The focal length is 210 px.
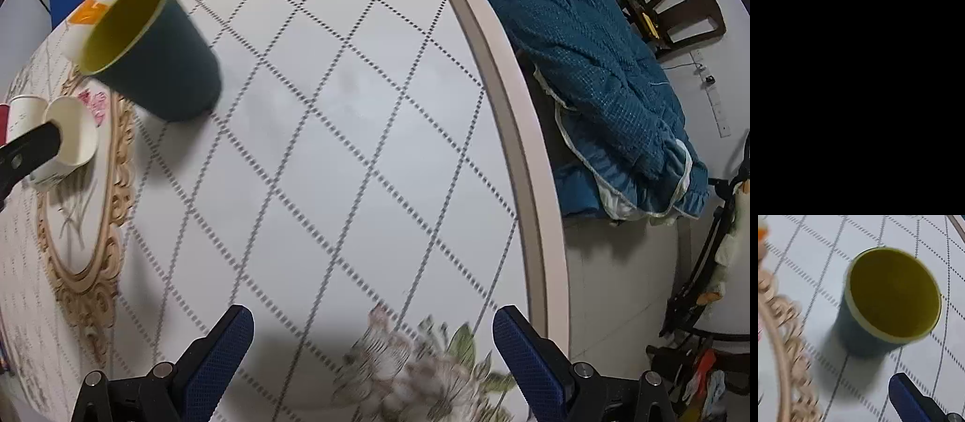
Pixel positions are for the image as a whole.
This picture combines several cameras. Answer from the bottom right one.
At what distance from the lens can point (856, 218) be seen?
0.290 metres

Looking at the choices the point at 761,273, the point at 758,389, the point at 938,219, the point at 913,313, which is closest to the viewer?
the point at 913,313

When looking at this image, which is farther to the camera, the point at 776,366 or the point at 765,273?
the point at 765,273

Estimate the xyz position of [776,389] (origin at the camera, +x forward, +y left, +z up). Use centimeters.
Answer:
(19.5, 8.4, -7.5)

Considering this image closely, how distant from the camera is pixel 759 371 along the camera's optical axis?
19.6 centimetres

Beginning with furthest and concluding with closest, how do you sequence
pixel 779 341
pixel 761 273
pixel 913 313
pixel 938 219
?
pixel 938 219 > pixel 761 273 > pixel 779 341 > pixel 913 313

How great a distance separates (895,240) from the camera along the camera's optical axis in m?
0.290

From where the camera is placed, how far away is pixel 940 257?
11.80 inches

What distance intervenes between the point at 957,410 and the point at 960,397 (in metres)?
0.017

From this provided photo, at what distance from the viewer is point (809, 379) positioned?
0.206 meters

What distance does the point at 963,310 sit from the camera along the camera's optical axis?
0.908ft

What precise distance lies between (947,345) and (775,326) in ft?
0.695

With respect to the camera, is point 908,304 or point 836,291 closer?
point 908,304

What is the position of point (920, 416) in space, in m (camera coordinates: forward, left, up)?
(0.090, -0.031, -0.045)

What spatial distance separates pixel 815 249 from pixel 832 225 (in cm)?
5.1

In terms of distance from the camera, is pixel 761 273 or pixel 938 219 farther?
pixel 938 219

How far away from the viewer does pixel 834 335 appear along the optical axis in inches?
8.92

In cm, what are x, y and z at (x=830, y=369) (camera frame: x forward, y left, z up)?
(21.4, 3.1, -5.4)

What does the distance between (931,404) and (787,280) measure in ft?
0.684

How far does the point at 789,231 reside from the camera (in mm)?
260

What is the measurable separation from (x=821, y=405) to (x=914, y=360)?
116mm

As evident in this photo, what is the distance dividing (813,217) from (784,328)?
0.173m

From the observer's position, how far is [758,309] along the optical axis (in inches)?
8.53
